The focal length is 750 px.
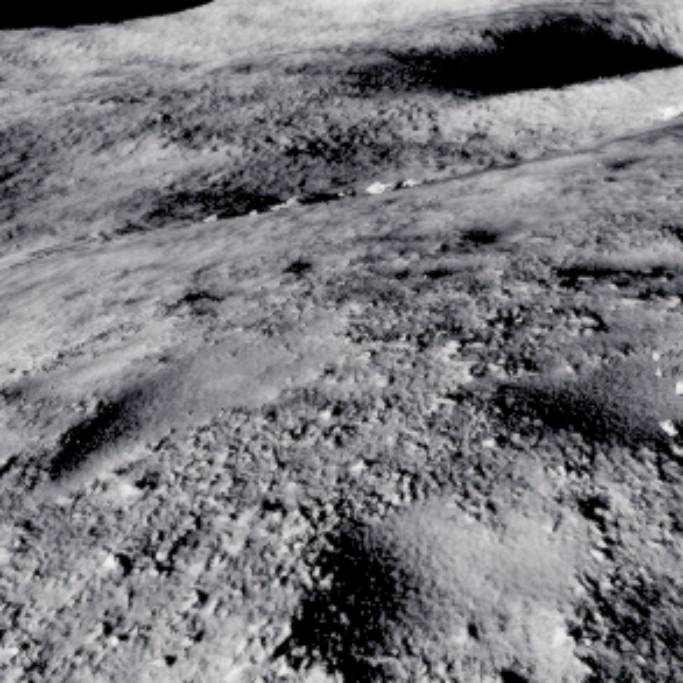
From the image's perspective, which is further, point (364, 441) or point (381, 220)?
point (381, 220)

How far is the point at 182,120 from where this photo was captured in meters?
78.6

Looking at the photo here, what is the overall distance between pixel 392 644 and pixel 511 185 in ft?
31.1

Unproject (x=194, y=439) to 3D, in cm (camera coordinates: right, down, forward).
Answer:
(-64, 43, 377)

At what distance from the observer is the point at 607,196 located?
25.4 feet

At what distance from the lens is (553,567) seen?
6.80 feet

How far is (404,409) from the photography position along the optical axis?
3.41 metres

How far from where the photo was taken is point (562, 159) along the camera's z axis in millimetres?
12195

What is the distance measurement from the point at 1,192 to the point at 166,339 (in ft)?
199

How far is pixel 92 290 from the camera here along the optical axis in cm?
995

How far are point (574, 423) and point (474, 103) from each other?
64.8m

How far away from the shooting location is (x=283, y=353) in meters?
4.81

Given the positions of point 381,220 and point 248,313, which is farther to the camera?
point 381,220

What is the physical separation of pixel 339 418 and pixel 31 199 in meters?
56.9

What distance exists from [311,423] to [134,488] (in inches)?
29.9

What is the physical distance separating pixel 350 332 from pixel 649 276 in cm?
193

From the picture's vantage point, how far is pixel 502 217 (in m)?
7.87

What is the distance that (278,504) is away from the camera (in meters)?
2.91

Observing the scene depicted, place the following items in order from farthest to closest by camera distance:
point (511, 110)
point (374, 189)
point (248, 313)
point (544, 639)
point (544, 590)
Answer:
point (511, 110), point (374, 189), point (248, 313), point (544, 590), point (544, 639)

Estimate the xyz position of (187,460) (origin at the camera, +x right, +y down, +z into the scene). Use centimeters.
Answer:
(-63, 49, 355)

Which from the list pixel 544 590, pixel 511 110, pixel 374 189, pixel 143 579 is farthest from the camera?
pixel 511 110

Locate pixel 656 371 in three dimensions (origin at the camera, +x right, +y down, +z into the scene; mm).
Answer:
(1352, 131, 3043)

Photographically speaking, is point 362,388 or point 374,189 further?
point 374,189
